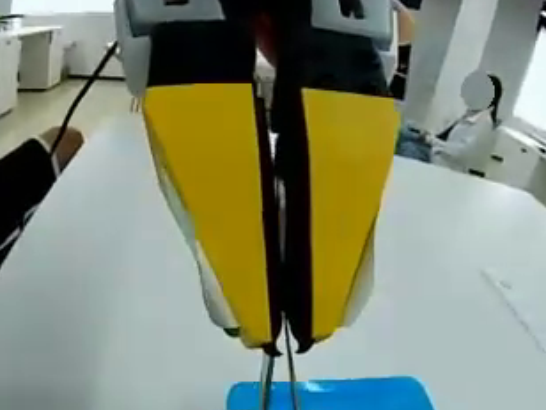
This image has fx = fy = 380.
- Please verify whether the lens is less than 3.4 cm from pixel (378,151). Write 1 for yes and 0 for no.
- 0
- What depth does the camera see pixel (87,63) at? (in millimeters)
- approximately 4021 mm
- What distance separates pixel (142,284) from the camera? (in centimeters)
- approximately 30.7 cm
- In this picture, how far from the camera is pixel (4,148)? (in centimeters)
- approximately 214.8 cm
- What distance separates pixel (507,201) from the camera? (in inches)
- approximately 32.4 in
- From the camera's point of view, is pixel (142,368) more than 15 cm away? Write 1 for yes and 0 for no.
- 1
